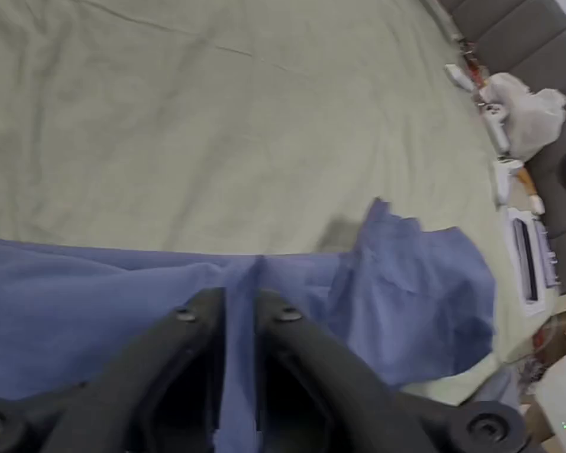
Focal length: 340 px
> the depth at the spot at (x=27, y=155)?
14.9 cm
> Depth reading at the spot at (x=258, y=65)?
28.2 cm
> Less than 30 cm from the camera: is that where the spot at (x=3, y=204) is? Write 1 for yes and 0 for no.
1
> What's the range from the camera to the spot at (x=387, y=9)?
57.0 cm
> How much distance separates the camera from the spot at (x=21, y=133)?
14.9 cm
> How far off is the spot at (x=21, y=133) from the spot at (x=3, y=204)?
4.5 cm
